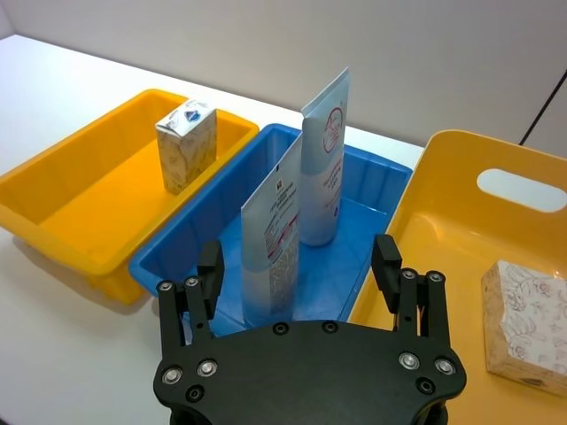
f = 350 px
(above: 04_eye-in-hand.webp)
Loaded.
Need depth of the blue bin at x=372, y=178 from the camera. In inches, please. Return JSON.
{"value_in": 15.5}
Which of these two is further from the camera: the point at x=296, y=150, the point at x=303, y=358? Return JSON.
{"value": "point at x=296, y=150"}
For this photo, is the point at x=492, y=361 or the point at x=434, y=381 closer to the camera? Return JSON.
{"value": "point at x=434, y=381"}
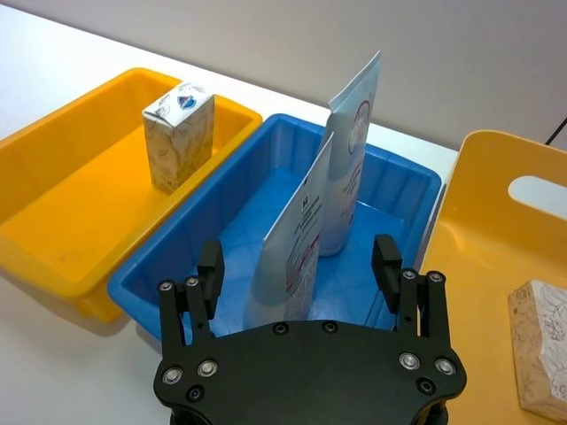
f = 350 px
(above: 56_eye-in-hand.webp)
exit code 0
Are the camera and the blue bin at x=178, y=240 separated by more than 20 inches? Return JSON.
{"value": false}
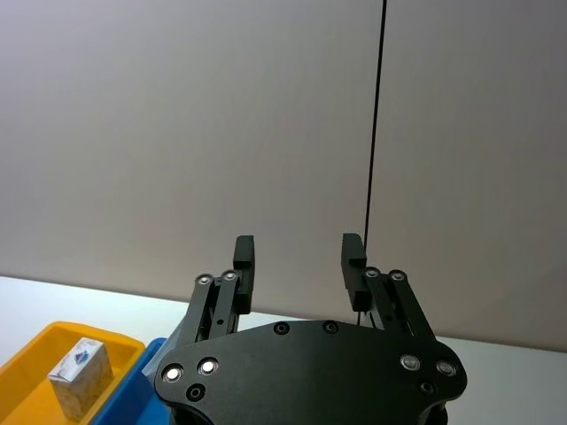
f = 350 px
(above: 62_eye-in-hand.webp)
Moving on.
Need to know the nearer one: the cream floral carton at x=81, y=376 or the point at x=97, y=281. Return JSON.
{"value": "cream floral carton at x=81, y=376"}
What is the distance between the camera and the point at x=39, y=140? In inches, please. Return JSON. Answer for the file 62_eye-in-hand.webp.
{"value_in": 22.1}
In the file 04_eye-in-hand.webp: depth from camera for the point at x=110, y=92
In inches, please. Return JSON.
{"value_in": 23.5}
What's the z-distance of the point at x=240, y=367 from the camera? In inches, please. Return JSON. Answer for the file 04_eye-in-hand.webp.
{"value_in": 4.2}
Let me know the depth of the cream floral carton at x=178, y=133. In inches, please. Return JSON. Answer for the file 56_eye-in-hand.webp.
{"value_in": 11.7}
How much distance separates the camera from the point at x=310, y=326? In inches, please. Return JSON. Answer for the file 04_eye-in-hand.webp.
{"value_in": 4.7}
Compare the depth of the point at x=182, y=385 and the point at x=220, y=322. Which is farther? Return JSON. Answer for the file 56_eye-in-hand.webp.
{"value": "point at x=220, y=322"}
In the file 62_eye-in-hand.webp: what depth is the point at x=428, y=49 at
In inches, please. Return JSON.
{"value_in": 15.5}
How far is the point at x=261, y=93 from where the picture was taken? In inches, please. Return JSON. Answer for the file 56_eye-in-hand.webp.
{"value_in": 20.9}
